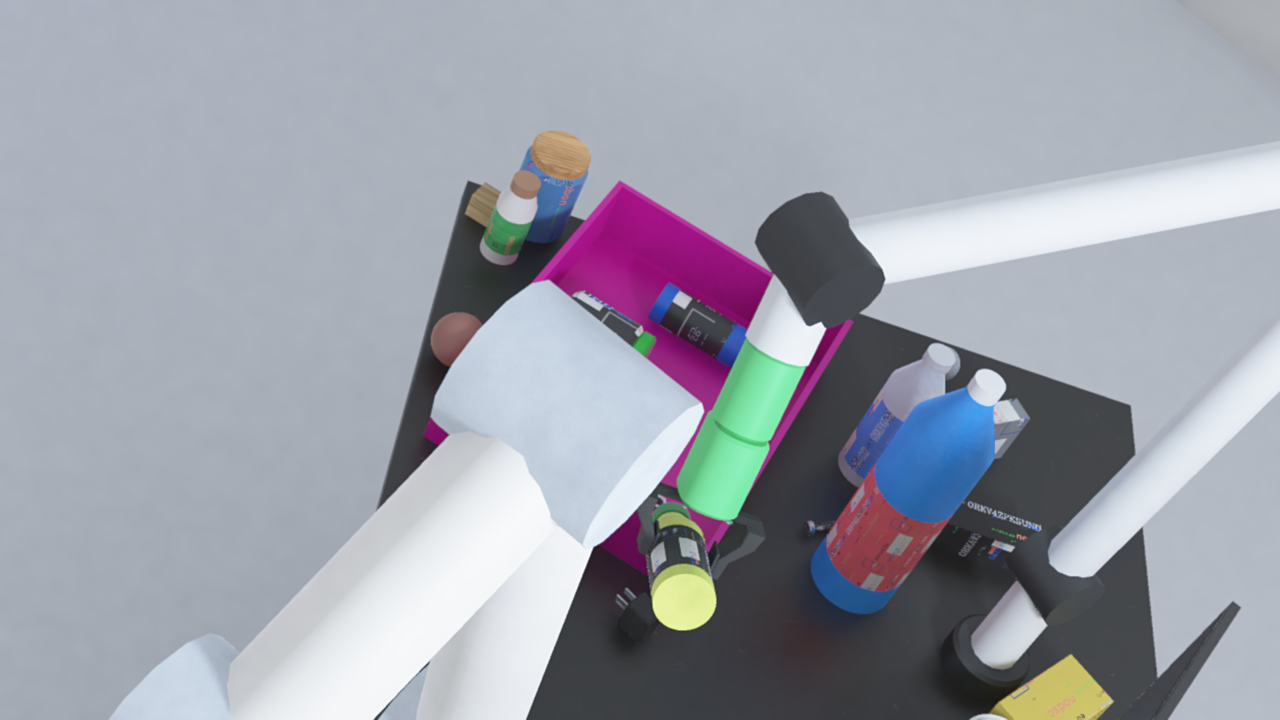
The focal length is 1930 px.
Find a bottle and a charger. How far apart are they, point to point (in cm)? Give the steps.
Bottle: pixel (680, 570), depth ≈ 134.8 cm
Charger: pixel (637, 616), depth ≈ 178.8 cm
Difference in the image plane ≈ 9.6 cm
Depth difference = 178.8 - 134.8 = 44.0 cm
Distance = sqrt(difference in the image plane^2 + depth difference^2) = sqrt(9.6^2 + 44.0^2) = 45.0 cm
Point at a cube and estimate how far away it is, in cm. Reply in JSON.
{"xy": [483, 204], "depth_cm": 209.6}
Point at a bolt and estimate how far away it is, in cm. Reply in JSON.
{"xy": [813, 527], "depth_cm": 196.2}
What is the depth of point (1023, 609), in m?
1.83
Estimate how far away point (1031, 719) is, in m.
1.81
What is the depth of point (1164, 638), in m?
3.25
